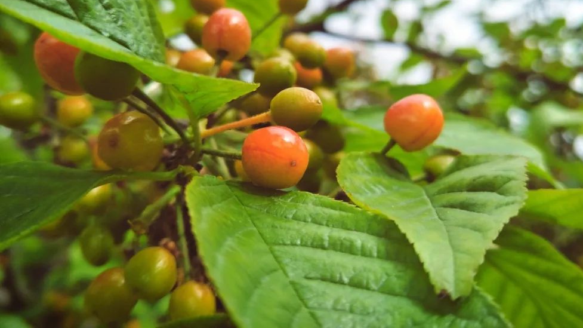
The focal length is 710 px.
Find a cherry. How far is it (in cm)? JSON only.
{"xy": [274, 157], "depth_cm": 14.1}
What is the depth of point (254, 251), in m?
0.129
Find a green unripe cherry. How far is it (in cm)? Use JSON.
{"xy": [130, 142], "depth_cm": 14.6}
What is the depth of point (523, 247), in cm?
16.6
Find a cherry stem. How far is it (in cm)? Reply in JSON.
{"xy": [182, 240], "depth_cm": 15.7}
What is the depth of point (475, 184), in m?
0.152
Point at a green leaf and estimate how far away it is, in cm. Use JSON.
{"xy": [441, 208], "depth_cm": 14.8}
